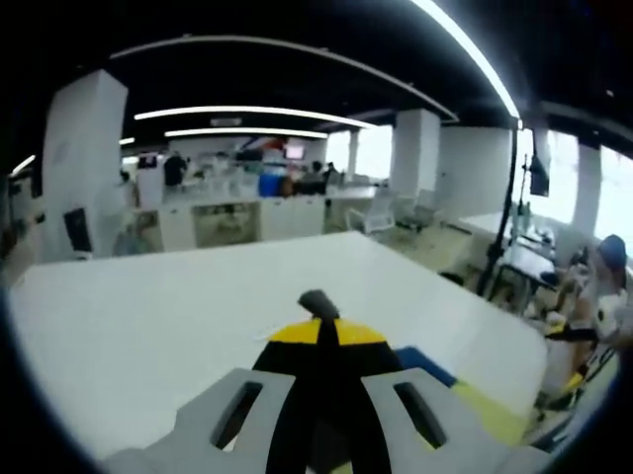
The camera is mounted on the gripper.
[INFO] range to the spot at pixel (458, 176): 3.97 m
[INFO] depth gap the spot at pixel (290, 155) vs the spot at pixel (335, 53): 2.91 m
[INFO] camera-to-spot at pixel (426, 236) distance: 3.61 m
[INFO] depth to the spot at pixel (390, 85): 2.86 m
[INFO] distance the spot at pixel (335, 53) to the spot at pixel (390, 85): 1.25 m
[INFO] the spot at pixel (331, 283) depth: 0.70 m
[INFO] 3D dist the spot at pixel (290, 155) to the spot at pixel (362, 162): 2.26 m
[INFO] Euclidean distance the spot at pixel (458, 176) to the spot at pixel (426, 236): 1.79 m
